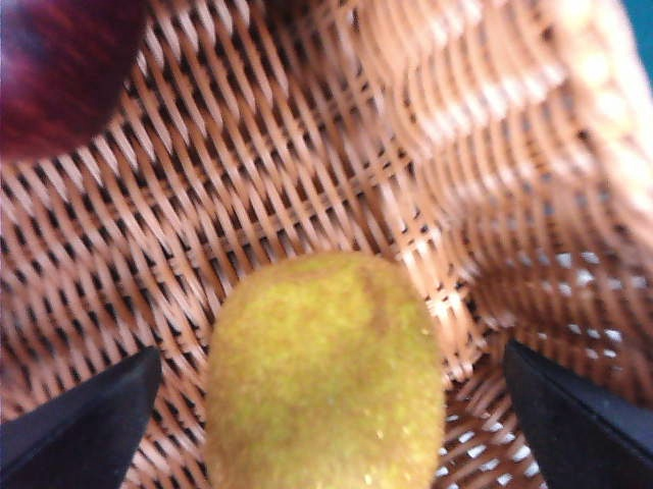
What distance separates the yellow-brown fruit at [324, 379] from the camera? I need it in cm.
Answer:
9.7cm
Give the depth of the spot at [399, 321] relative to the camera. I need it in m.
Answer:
0.106m
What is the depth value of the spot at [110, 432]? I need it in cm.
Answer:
9.9cm
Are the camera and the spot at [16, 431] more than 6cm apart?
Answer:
yes
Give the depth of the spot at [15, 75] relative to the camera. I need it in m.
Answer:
0.086m
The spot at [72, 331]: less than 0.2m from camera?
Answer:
yes
